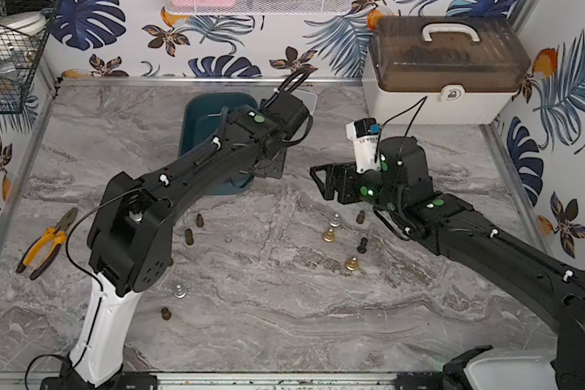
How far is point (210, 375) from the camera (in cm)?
79.3
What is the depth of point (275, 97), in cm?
75.3
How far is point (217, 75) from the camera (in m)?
1.28
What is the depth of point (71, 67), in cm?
125.9
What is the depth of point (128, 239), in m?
0.55
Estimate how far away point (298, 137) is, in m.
0.77
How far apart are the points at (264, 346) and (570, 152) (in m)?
0.73
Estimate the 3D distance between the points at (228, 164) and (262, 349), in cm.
40.6
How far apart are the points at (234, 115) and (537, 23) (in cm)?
84.6
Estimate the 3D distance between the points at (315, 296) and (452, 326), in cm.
25.7
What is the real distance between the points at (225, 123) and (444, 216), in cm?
32.9
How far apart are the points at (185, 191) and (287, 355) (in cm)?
44.2
